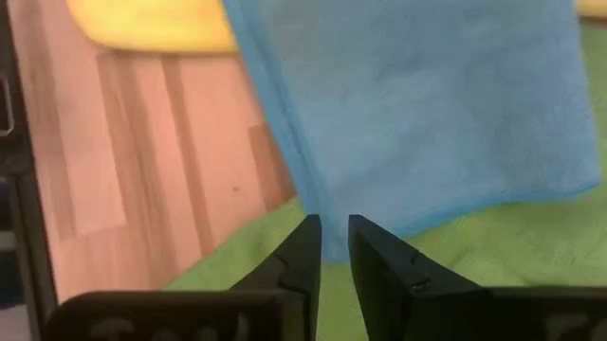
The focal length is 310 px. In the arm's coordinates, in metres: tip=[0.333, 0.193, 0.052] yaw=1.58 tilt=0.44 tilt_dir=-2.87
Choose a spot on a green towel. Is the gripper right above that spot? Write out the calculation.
Green towel: pixel (527, 244)
Spot straight below the gripper: (336, 214)
Offset right in the picture ≈ 0.095 m
Offset up in the picture ≈ -0.015 m
Picture right, in the arm's axes = (cos(yaw), sin(yaw)) = (cos(1.58), sin(1.58)) = (-0.009, 1.000)
Picture up, in the arm's axes = (-sin(yaw), cos(yaw)) = (-1.000, -0.009)
Move = offset right × picture right + offset up × picture up = 0.095 × (-0.009, 1.000) + (-0.015) × (-1.000, -0.009) = (0.014, 0.095) m
Target = tip + move = (0.333, 0.193) + (0.014, 0.095) = (0.347, 0.288) m
Length of the move = √(0.014² + 0.095²) = 0.096 m
Lined up (within 0.02 m)? 0.096 ≥ 0.02, so no
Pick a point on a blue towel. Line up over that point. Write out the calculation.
Blue towel: pixel (422, 94)
Spot straight below the gripper: (336, 214)
Offset right in the picture ≈ 0.045 m
Offset up in the picture ≈ 0.063 m
Picture right, in the arm's axes = (cos(yaw), sin(yaw)) = (cos(1.58), sin(1.58)) = (-0.009, 1.000)
Picture up, in the arm's axes = (-sin(yaw), cos(yaw)) = (-1.000, -0.009)
Move = offset right × picture right + offset up × picture up = 0.045 × (-0.009, 1.000) + 0.063 × (-1.000, -0.009) = (-0.063, 0.044) m
Target = tip + move = (0.333, 0.193) + (-0.063, 0.044) = (0.270, 0.237) m
Length of the move = √((-0.063)² + 0.044²) = 0.077 m
Lined up to begin with (within 0.02 m)? 0.077 ≥ 0.02, so no
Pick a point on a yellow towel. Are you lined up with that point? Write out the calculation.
Yellow towel: pixel (148, 25)
Spot straight below the gripper: (336, 214)
Offset right in the picture ≈ -0.116 m
Offset up in the picture ≈ 0.114 m
Picture right, in the arm's axes = (cos(yaw), sin(yaw)) = (cos(1.58), sin(1.58)) = (-0.009, 1.000)
Picture up, in the arm's axes = (-sin(yaw), cos(yaw)) = (-1.000, -0.009)
Move = offset right × picture right + offset up × picture up = -0.116 × (-0.009, 1.000) + 0.114 × (-1.000, -0.009) = (-0.113, -0.117) m
Target = tip + move = (0.333, 0.193) + (-0.113, -0.117) = (0.220, 0.076) m
Length of the move = √((-0.113)² + (-0.117)²) = 0.163 m
Lined up (within 0.02 m)? 0.163 ≥ 0.02, so no
